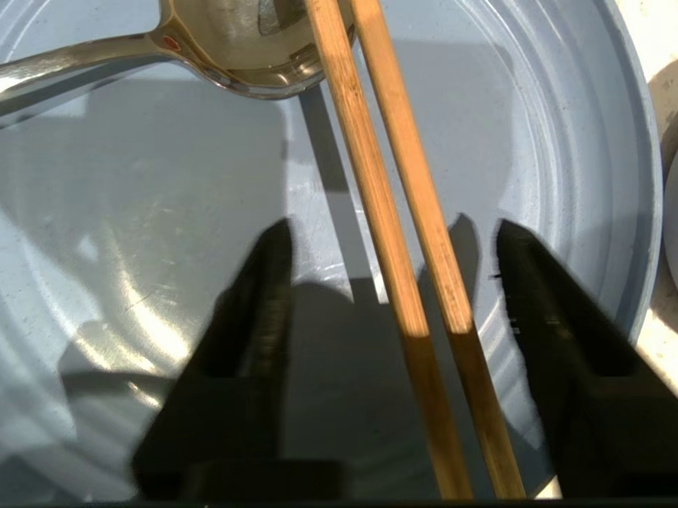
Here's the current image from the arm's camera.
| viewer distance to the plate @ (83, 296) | 13cm. |
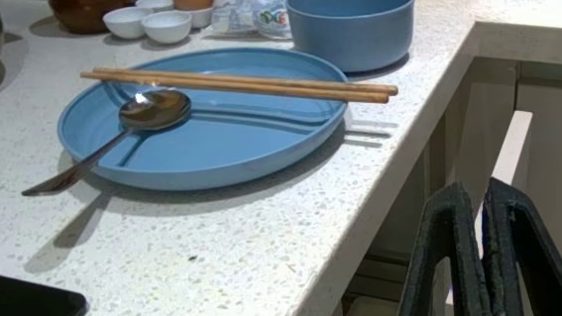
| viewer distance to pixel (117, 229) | 42cm. |
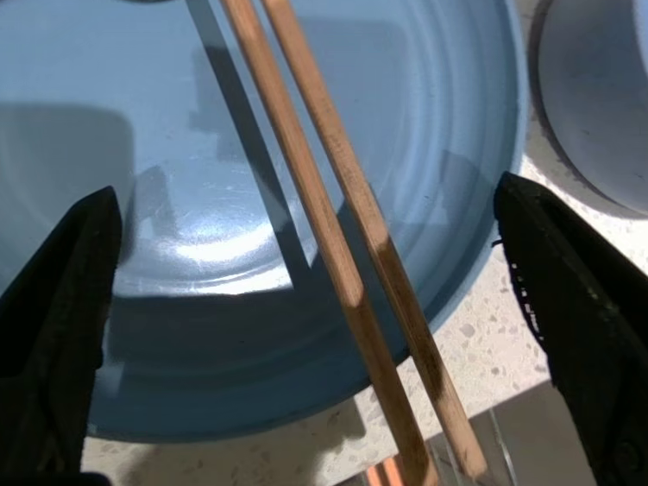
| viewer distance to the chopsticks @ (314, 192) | 15cm. |
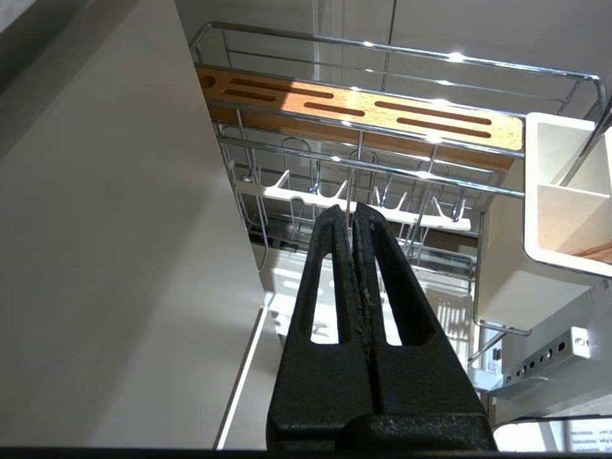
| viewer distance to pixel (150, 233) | 20cm. |
